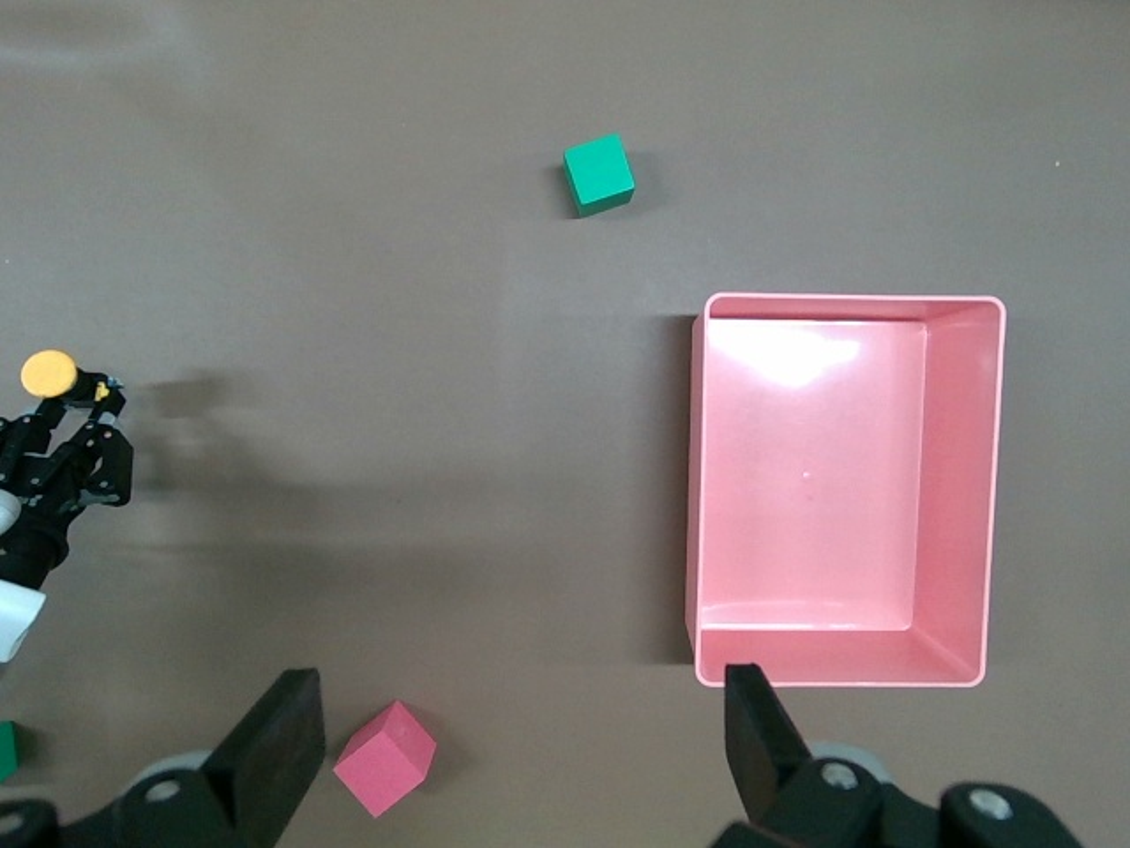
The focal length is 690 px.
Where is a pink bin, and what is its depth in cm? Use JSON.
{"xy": [844, 414], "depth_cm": 64.4}
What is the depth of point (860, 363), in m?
0.641
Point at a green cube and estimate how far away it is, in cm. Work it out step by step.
Position in the image: (597, 168)
Edge pixels: (588, 141), (610, 207)
Size in pixels = sqrt((610 - 588)^2 + (207 - 141)^2) = 70 px
Actual size ≈ 5.7 cm
Distance from the camera = focal length * actual size / size in pixels = 690 * 5.7 / 70 = 56.2 cm
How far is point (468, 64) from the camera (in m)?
0.621
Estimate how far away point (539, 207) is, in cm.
63.2
